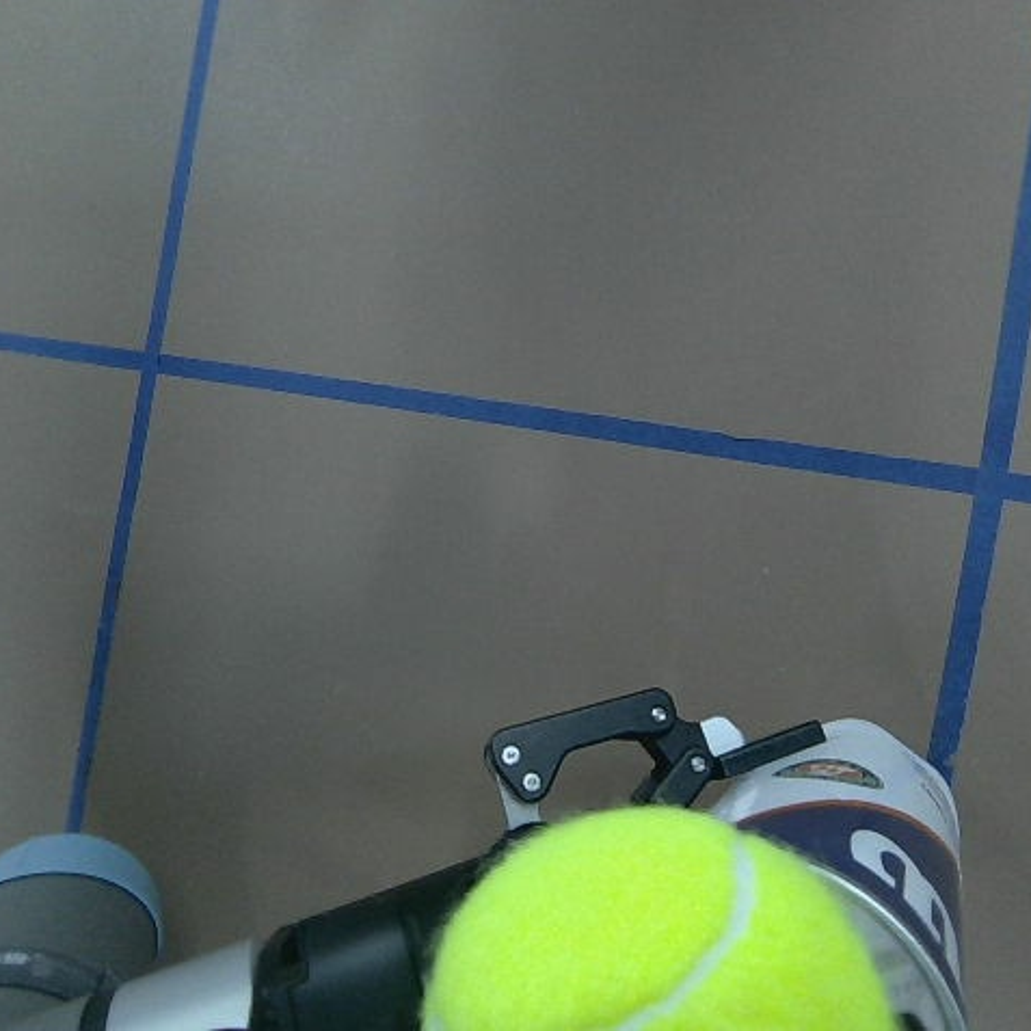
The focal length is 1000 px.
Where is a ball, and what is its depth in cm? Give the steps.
Position in the image: (630, 917)
Endpoints: (450, 918), (846, 918)
Apparent size = 846 - 450 = 396 px
Real size ≈ 6.4 cm
Distance = focal length * real size / apparent size = 1000 * 6.4 / 396 = 16.2 cm
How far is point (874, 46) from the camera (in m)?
0.389
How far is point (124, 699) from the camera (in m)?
0.507
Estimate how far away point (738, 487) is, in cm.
40.1
